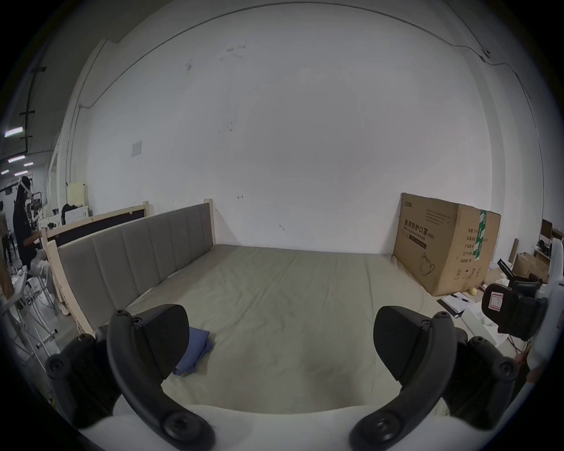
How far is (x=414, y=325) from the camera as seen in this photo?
0.048 meters

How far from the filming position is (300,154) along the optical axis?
3.648ft

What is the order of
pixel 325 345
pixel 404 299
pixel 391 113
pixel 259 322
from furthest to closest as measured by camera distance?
1. pixel 391 113
2. pixel 404 299
3. pixel 259 322
4. pixel 325 345

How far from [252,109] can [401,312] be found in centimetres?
141.2

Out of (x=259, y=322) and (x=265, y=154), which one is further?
(x=265, y=154)

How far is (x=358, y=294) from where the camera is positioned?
0.700 meters

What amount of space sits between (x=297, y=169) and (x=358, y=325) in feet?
3.334

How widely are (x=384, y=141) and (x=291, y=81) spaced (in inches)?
32.99

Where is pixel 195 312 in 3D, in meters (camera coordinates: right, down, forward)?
(-0.352, 0.350, 0.562)

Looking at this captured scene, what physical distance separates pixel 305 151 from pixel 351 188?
16.65 inches

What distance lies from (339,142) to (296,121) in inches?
13.53

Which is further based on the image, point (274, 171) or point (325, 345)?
point (274, 171)

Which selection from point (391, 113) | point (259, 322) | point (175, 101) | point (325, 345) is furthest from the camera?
point (175, 101)

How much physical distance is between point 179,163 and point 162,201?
1.419ft

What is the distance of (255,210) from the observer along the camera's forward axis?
126.4 cm

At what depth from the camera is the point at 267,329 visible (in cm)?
51.7

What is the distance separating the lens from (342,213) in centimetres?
116.4

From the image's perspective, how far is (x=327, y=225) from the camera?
3.945 ft

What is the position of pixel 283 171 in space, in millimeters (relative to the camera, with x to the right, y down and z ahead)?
(7, -396, 1160)

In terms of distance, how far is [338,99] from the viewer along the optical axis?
37.58 inches

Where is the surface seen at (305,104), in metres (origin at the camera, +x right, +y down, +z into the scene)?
(0.167, -0.897, 1.006)

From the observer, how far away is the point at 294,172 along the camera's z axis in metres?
1.150

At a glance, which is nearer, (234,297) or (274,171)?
(234,297)
